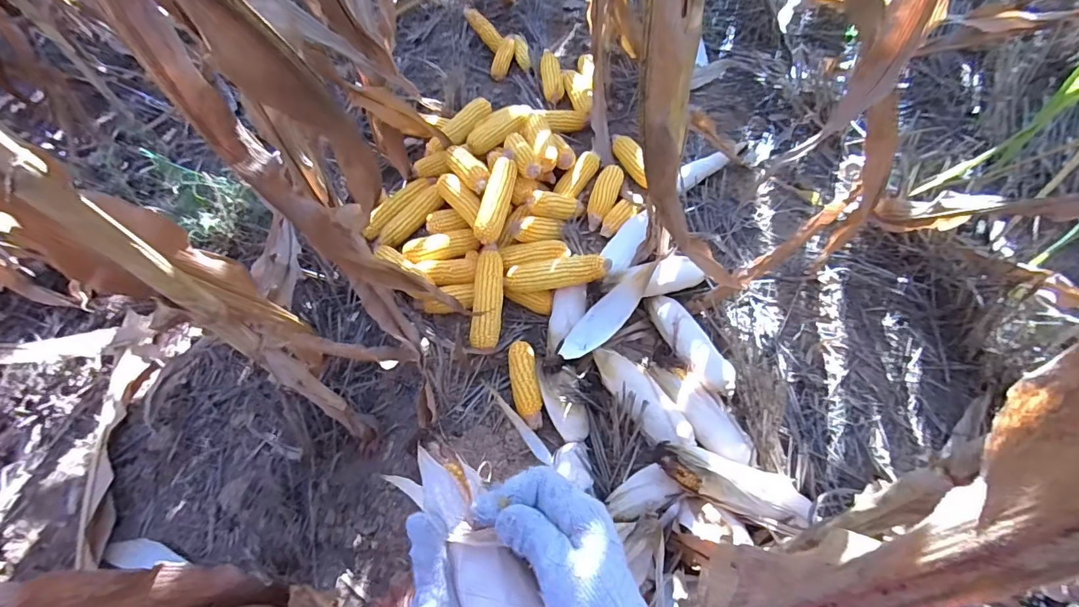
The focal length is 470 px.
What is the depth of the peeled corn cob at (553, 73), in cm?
130.1
